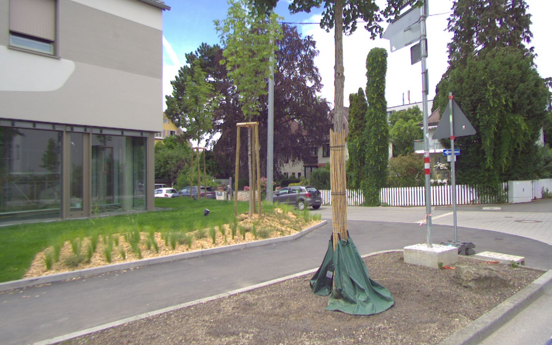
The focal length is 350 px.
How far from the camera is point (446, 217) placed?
45.0ft

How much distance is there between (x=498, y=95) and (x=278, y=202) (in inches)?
469

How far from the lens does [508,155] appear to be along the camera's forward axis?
1712cm

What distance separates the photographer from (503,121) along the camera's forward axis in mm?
16981

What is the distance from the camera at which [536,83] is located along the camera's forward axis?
17.0 metres

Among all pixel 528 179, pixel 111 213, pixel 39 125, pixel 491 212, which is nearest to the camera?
pixel 39 125

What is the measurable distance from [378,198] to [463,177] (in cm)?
460

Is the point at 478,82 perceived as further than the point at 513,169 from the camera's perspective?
No

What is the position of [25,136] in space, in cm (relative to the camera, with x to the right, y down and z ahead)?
(-981, -137, 1383)

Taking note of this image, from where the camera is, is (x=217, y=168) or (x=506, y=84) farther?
(x=217, y=168)

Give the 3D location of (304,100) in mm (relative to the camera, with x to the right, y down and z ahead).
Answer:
(2789, -6881, 34257)

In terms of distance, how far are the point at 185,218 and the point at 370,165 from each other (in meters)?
14.6

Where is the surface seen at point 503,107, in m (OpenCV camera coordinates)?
(11.19, -3.05, 16.92)

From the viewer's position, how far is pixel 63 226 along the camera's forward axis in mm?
7792

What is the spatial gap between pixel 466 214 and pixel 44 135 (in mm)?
17586

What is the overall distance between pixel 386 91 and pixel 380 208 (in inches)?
271

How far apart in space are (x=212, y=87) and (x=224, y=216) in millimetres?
8351

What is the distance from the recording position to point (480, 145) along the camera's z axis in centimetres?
1818

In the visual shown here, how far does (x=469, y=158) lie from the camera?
18312 millimetres

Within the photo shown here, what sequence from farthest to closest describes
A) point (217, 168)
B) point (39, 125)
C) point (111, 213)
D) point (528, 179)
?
1. point (217, 168)
2. point (528, 179)
3. point (111, 213)
4. point (39, 125)

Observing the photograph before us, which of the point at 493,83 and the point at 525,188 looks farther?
the point at 525,188

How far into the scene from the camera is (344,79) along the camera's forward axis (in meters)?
3.85

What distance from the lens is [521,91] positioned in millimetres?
16466
